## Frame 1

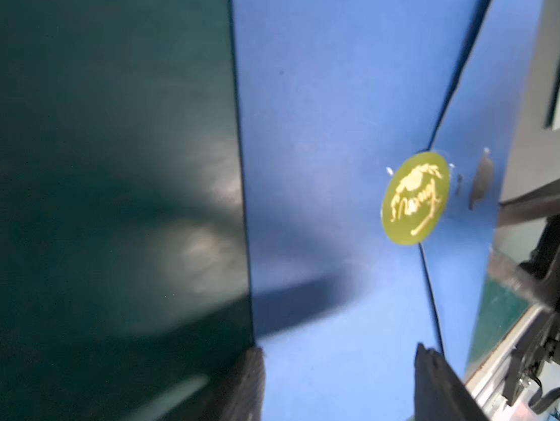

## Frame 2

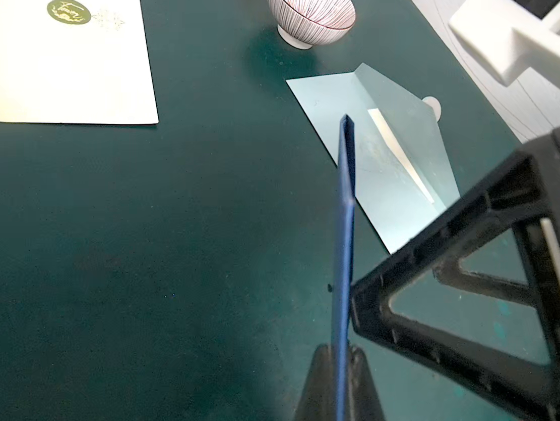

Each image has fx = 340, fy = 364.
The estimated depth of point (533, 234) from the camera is 72 mm.
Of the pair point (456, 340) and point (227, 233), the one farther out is point (227, 233).
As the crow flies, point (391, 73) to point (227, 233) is 339 mm.
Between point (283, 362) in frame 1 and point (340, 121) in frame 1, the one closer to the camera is point (340, 121) in frame 1.
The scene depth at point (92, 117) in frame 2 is 275 mm.
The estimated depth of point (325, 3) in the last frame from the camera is 405 mm.
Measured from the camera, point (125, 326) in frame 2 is 227 mm away.
